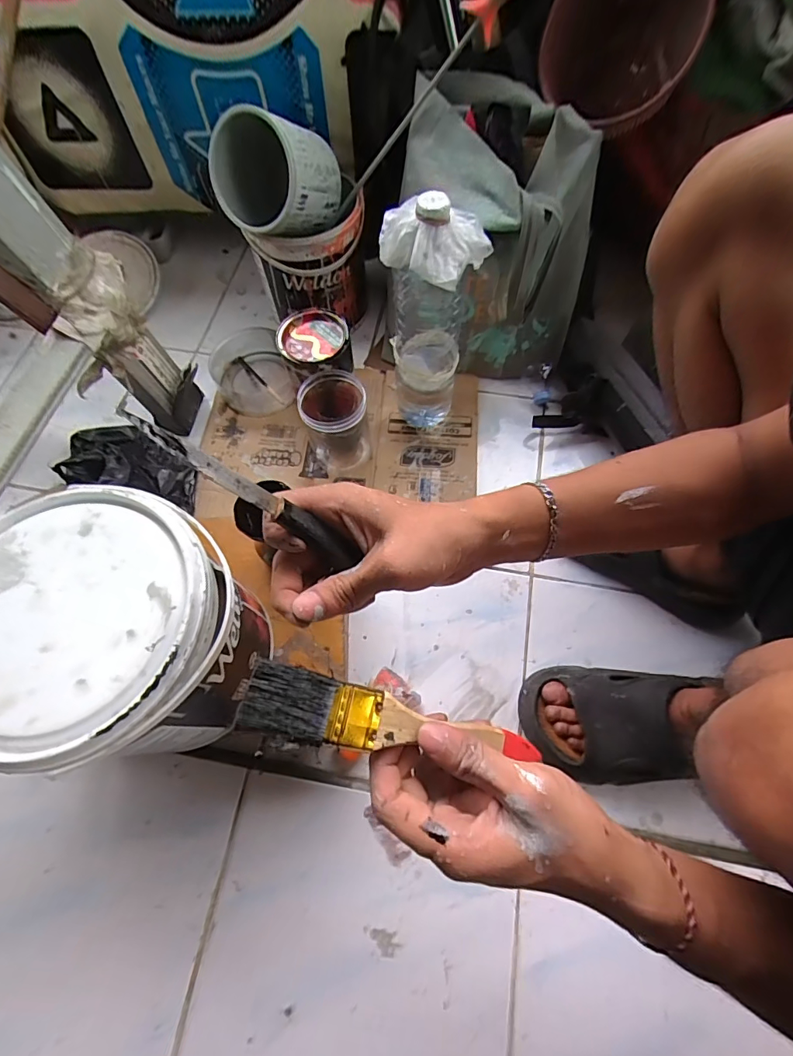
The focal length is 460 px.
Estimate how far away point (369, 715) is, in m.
0.241
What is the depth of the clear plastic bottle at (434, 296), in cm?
59.1
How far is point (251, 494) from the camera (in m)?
0.230
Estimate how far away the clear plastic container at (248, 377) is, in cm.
74.8
